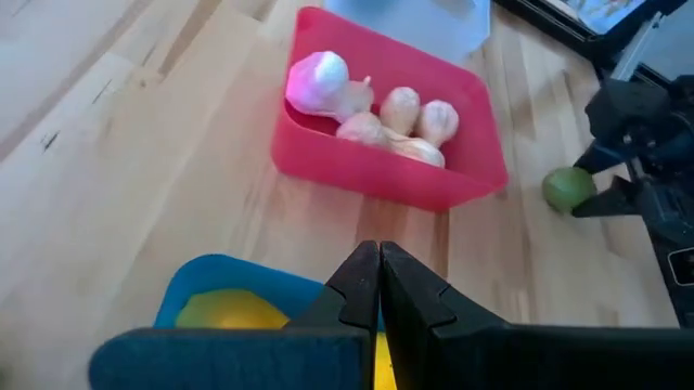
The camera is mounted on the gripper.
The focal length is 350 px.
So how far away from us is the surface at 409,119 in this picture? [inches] 12.6 inches
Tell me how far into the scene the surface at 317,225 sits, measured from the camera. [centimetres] 26.6 centimetres
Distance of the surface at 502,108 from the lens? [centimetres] 45.1 centimetres
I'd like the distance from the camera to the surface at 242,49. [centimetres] 31.6 centimetres
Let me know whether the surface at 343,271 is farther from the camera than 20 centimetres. no
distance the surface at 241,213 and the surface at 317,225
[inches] 2.2 inches
